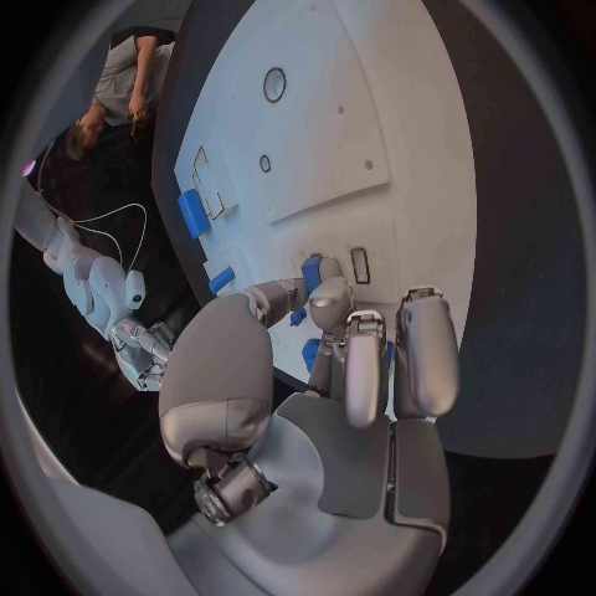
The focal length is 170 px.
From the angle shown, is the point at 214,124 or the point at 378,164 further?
the point at 214,124

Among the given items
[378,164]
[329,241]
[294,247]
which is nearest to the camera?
[378,164]

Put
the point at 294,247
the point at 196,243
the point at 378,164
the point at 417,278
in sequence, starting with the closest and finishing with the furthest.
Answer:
1. the point at 378,164
2. the point at 417,278
3. the point at 294,247
4. the point at 196,243

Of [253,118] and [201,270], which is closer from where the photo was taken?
[253,118]

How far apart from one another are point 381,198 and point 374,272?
0.138ft

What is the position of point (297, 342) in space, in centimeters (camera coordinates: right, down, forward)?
(-0.4, 5.1, 24.5)

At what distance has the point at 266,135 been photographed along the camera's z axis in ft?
0.362

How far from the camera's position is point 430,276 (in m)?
0.095

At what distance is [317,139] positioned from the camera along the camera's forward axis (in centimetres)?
9.2

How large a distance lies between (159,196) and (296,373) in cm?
58.4

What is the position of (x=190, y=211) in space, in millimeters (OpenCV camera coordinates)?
(-163, -103, 207)

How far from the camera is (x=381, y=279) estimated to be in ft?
0.374

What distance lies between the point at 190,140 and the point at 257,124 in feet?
0.525

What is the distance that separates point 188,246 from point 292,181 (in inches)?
15.89

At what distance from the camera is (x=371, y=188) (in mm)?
94

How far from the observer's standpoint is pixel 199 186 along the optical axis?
190 millimetres

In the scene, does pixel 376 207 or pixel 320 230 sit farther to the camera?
pixel 320 230

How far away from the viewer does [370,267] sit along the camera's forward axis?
0.115 metres

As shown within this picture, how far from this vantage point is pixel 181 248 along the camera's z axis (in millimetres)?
439

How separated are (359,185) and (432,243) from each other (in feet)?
0.181

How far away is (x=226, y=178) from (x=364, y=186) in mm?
151

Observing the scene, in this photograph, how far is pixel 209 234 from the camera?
256 millimetres

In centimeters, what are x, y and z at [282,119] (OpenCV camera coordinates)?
(-1.3, -10.4, 9.7)
